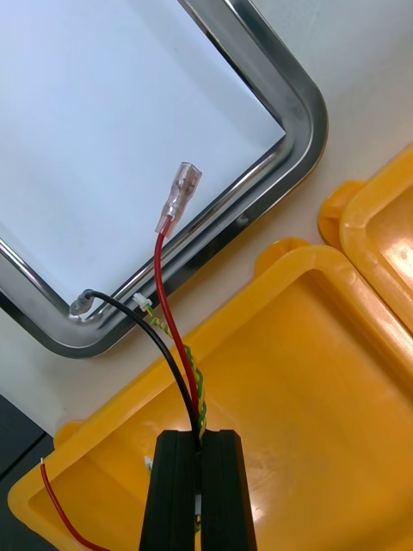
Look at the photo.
**Question:** Can you tell if the point at x=306, y=544 is closer to the camera than the point at x=225, y=38?
**Answer:** no

**Question:** The point at x=67, y=465 — depth? A rough figure will do.
**Answer:** ~244 mm

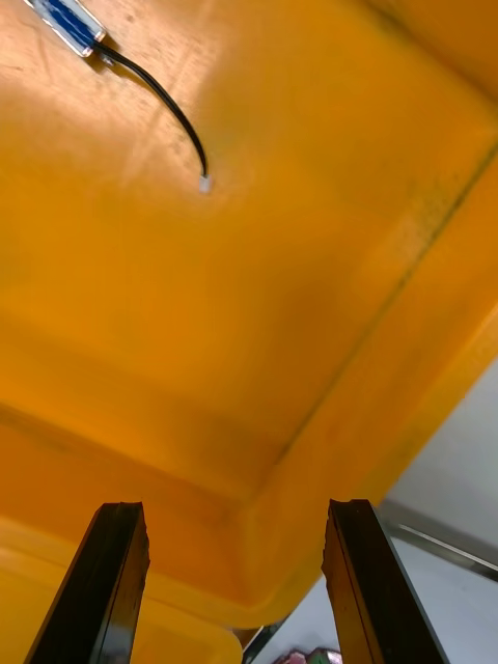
**Question:** Can you tell if the point at x=294, y=405 is closer to the camera than the point at x=107, y=108?
**Answer:** no

**Question:** The point at x=120, y=246 — depth? A rough figure will do.
**Answer:** ~210 mm

